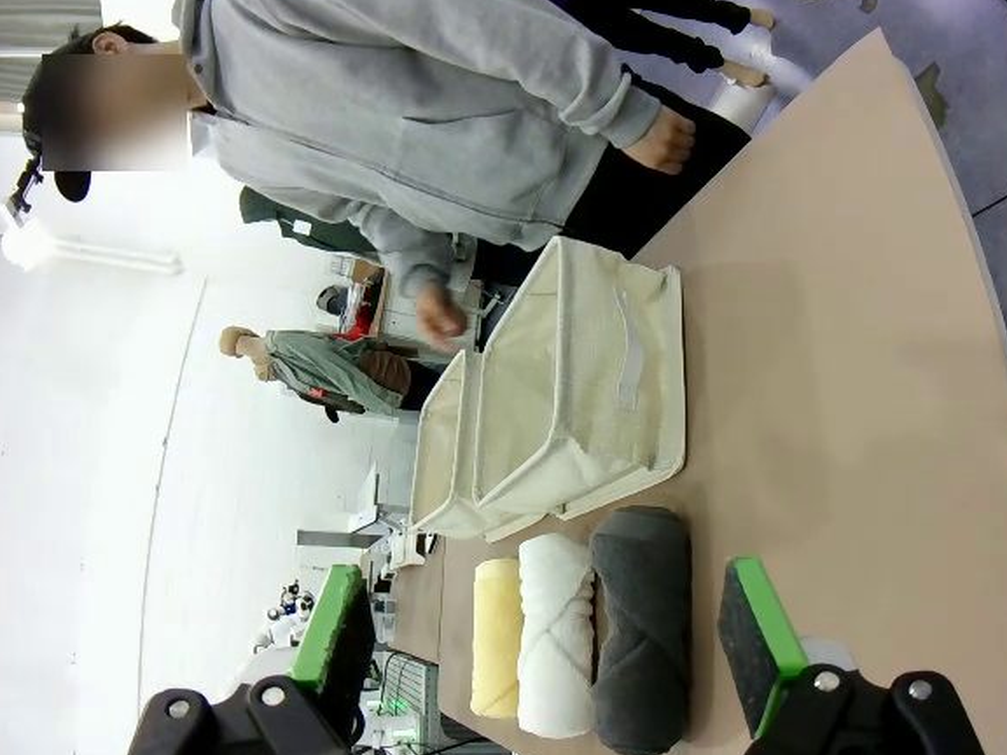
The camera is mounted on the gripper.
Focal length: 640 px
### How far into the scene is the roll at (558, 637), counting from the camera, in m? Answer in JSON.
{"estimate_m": 0.617}

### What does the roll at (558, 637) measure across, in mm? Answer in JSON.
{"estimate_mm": 74}

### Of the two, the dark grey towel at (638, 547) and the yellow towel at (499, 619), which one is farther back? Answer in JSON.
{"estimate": "yellow towel"}

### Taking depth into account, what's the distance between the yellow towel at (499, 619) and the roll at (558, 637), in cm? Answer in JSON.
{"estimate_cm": 19.9}

